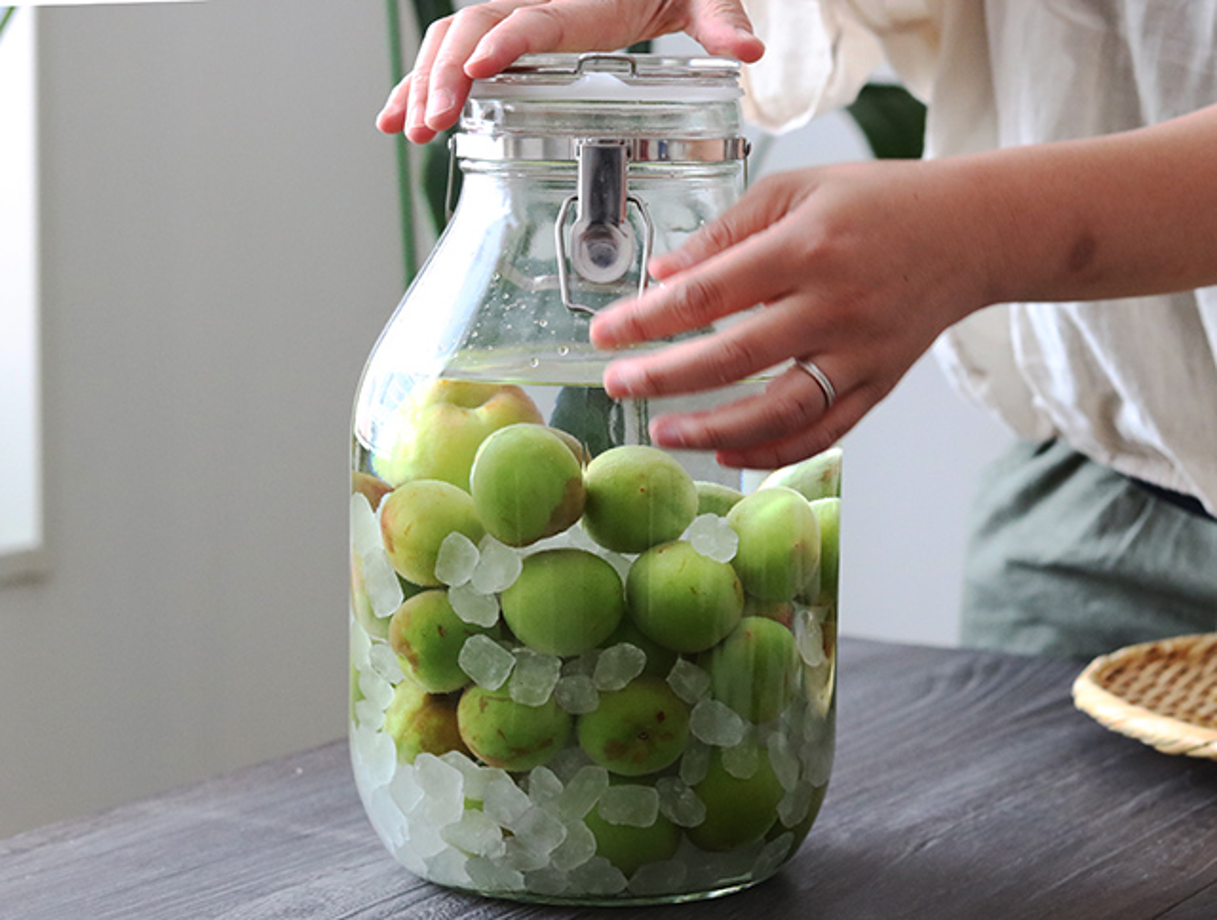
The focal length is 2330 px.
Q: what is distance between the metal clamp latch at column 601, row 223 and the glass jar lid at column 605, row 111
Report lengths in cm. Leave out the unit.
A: 3.8
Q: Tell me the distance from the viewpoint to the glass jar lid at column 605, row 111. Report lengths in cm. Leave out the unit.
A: 79.5
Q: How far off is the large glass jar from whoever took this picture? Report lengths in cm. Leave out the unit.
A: 77.0
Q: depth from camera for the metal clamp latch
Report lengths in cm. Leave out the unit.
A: 79.3
